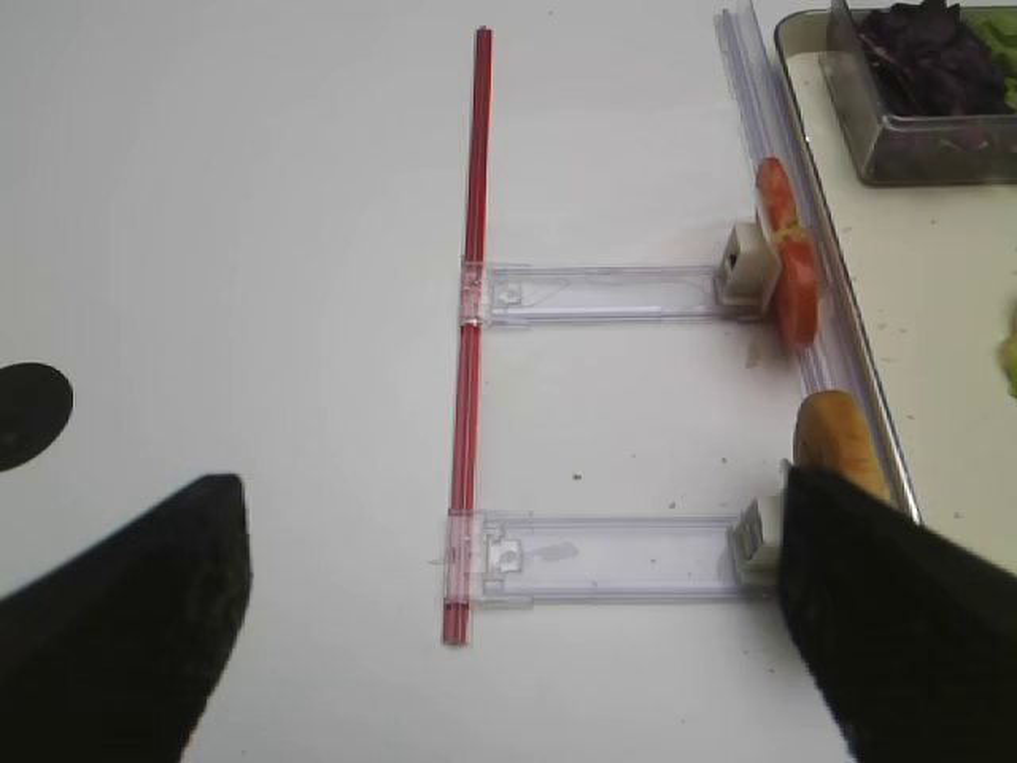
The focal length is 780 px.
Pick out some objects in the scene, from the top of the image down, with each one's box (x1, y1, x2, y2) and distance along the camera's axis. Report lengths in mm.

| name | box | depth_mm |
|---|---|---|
| clear plastic container | [822, 0, 1017, 186] | 415 |
| dark purple lettuce | [858, 0, 1014, 116] | 467 |
| beige tray | [775, 11, 1017, 571] | 403 |
| red strip | [442, 27, 493, 645] | 316 |
| red tomato slice | [756, 157, 798, 234] | 358 |
| white plastic block | [718, 221, 782, 313] | 367 |
| red tomato slice | [774, 240, 818, 350] | 334 |
| clear plastic rail | [461, 264, 761, 326] | 406 |
| black round disc | [0, 362, 73, 471] | 380 |
| brown bread bun | [793, 391, 891, 504] | 259 |

